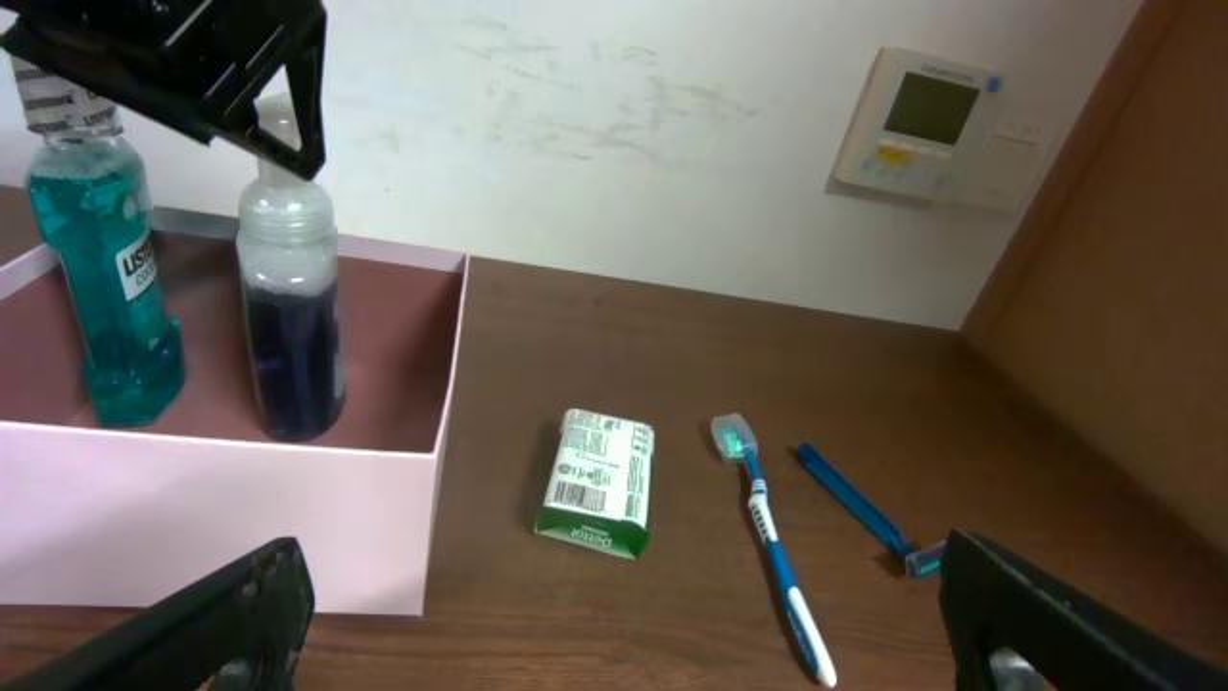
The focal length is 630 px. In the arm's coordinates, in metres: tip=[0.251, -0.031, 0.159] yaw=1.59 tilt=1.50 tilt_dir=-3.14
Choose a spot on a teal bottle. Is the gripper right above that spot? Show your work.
Teal bottle: at (106, 269)
Spot straight below the gripper: below the picture
Error right in the picture ≈ -0.217 m
Error up in the picture ≈ 0.193 m
Picture right, in the arm's axes = (cos(yaw), sin(yaw)) = (cos(1.59), sin(1.59)) = (-0.019, 1.000)
Picture up, in the arm's axes = (-sin(yaw), cos(yaw)) = (-1.000, -0.019)
Move = error right × picture right + error up × picture up = -0.217 × (-0.019, 1.000) + 0.193 × (-1.000, -0.019) = (-0.189, -0.221) m
New position = tip + move = (0.251, -0.031) + (-0.189, -0.221) = (0.062, -0.252) m
Distance to move = √((-0.189)² + (-0.221)²) = 0.291 m
Lined up (within 0.02 m)? 0.291 ≥ 0.02, so no
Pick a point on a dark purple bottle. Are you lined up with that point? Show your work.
Dark purple bottle: at (290, 346)
Spot straight below the gripper: below the picture
Error right in the picture ≈ -0.141 m
Error up in the picture ≈ 0.206 m
Picture right, in the arm's axes = (cos(yaw), sin(yaw)) = (cos(1.59), sin(1.59)) = (-0.019, 1.000)
Picture up, in the arm's axes = (-sin(yaw), cos(yaw)) = (-1.000, -0.019)
Move = error right × picture right + error up × picture up = -0.141 × (-0.019, 1.000) + 0.206 × (-1.000, -0.019) = (-0.203, -0.145) m
New position = tip + move = (0.251, -0.031) + (-0.203, -0.145) = (0.048, -0.176) m
Distance to move = √((-0.203)² + (-0.145)²) = 0.249 m
Lined up (within 0.02 m)? 0.249 ≥ 0.02, so no
